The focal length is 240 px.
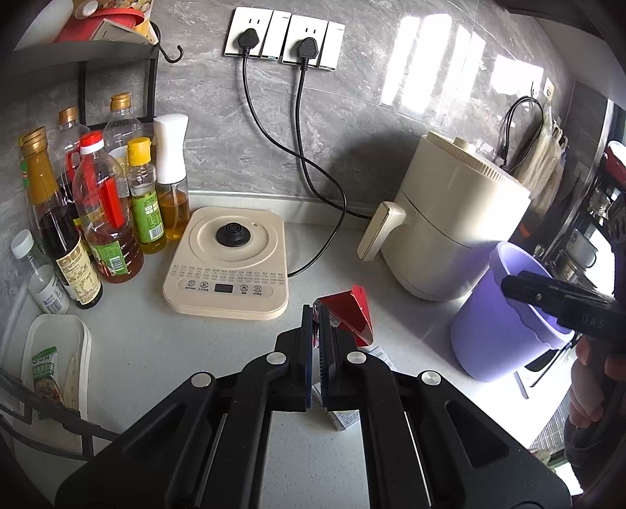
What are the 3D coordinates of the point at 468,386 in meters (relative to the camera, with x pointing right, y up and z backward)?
(0.241, -0.209, -0.272)

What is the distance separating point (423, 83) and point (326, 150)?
240 mm

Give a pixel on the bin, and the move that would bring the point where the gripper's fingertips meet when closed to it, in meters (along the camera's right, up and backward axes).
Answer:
(501, 337), offset (0.247, -0.077, -0.097)

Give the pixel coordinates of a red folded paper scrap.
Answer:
[350,315]

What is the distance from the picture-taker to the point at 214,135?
350 mm

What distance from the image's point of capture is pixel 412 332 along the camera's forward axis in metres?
0.34

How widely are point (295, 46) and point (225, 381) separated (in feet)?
1.33

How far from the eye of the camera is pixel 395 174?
47.2 cm

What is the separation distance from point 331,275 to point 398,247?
12.7 centimetres

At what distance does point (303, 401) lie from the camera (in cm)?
6.6

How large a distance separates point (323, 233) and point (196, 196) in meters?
0.26

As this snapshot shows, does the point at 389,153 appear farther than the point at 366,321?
Yes

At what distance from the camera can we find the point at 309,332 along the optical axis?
0.330 ft

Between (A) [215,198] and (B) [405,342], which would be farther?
(A) [215,198]

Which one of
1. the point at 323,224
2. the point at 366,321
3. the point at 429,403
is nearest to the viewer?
the point at 429,403

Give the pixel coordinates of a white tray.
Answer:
(67, 340)

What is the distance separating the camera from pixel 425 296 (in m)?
0.38

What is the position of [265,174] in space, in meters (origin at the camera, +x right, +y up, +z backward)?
(-0.086, 0.141, -0.421)

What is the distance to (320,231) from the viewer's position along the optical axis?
1.593 ft

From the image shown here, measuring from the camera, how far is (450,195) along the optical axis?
0.29m
